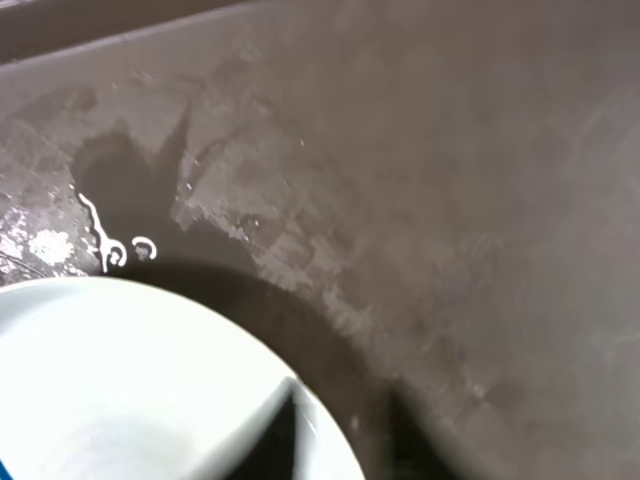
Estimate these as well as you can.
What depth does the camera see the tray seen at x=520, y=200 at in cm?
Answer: Approximately 13.5cm.
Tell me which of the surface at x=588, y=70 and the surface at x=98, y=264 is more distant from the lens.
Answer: The surface at x=98, y=264.
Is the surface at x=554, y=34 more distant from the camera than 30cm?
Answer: No.
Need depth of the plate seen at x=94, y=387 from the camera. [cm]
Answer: Approximately 14.9cm.
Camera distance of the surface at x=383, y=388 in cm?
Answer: Approximately 14.4cm.
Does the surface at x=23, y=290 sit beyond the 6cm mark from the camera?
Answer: Yes.
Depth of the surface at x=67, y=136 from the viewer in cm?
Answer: Approximately 15.6cm.
